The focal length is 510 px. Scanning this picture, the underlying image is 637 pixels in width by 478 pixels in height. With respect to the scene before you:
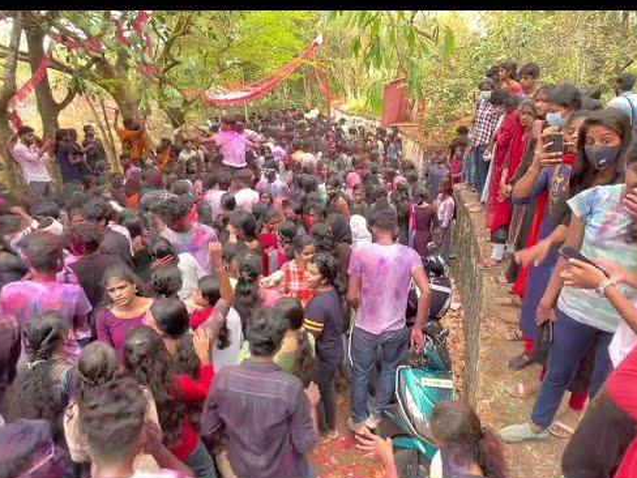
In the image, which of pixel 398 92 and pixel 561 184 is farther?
pixel 398 92

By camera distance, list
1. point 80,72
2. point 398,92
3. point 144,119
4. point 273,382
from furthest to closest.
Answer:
point 398,92 > point 144,119 > point 80,72 > point 273,382

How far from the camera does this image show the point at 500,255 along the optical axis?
19.5 feet

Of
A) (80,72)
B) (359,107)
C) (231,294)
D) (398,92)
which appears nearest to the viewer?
(231,294)

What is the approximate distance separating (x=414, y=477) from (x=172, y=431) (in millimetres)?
1774

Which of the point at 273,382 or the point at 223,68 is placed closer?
the point at 273,382

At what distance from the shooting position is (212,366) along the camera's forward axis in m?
3.23

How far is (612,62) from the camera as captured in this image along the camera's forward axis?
387 inches

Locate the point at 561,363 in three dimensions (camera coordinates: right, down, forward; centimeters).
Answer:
(139, 71, 286)

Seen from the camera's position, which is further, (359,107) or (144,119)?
(359,107)

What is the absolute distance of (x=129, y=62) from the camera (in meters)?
7.82

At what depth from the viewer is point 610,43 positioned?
10.0m

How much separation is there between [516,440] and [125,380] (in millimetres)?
2409

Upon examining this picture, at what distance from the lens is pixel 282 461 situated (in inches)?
102

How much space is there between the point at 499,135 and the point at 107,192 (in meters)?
4.94

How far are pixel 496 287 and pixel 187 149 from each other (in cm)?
702

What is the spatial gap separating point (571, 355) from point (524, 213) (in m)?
2.15

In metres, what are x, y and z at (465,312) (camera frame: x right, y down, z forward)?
(2.10, 1.06, 7.22)

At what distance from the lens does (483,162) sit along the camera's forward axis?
7.75m

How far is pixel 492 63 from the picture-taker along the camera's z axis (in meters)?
12.6

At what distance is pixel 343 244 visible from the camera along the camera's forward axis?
498 centimetres

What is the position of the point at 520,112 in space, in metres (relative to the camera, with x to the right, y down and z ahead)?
(1.96, -1.22, 4.92)

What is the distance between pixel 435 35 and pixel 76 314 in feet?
9.16
